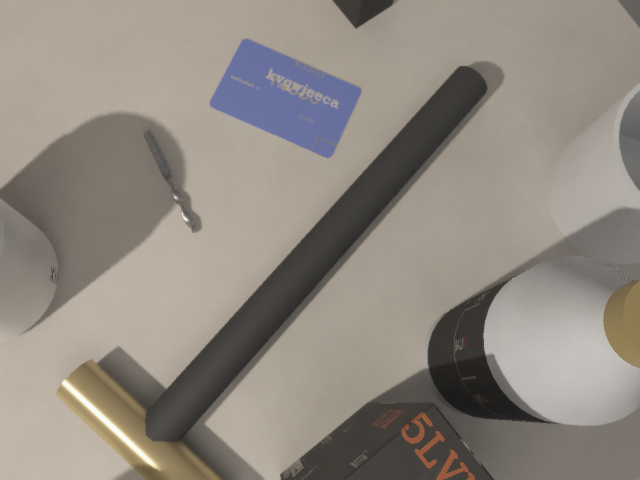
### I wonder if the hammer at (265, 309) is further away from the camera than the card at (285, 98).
No.

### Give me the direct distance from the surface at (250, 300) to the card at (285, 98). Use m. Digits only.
0.138

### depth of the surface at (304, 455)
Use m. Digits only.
0.383

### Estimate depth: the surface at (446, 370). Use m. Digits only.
0.354

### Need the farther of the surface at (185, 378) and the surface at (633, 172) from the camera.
surface at (633, 172)

